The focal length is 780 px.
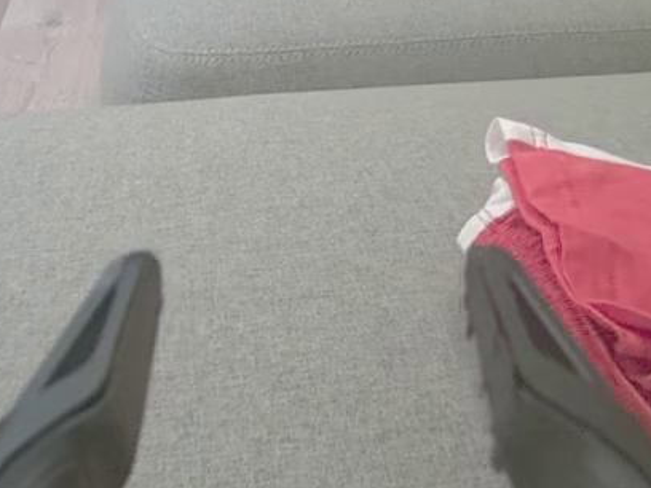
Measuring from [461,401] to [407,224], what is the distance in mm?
101

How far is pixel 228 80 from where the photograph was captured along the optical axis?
2.031 ft

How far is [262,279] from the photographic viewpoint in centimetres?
31.9

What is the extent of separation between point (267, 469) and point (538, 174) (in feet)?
0.43

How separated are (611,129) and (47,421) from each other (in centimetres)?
40.1

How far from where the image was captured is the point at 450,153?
1.325ft

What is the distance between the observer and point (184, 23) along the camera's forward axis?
0.64 m

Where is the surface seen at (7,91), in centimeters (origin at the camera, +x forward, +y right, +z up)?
(127.6, -53.2, 25.5)

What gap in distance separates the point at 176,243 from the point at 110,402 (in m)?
0.26

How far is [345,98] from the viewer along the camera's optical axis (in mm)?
486

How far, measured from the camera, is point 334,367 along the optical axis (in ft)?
0.92

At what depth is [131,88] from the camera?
645 millimetres

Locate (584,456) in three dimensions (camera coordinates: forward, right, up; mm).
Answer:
(75, 24, -20)

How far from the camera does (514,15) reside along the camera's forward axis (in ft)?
2.18

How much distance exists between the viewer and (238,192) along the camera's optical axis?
0.37 meters

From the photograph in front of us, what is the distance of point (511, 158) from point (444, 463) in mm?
104

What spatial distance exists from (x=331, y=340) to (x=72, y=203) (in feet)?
0.51

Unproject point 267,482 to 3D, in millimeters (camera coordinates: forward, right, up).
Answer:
(246, -18, -74)
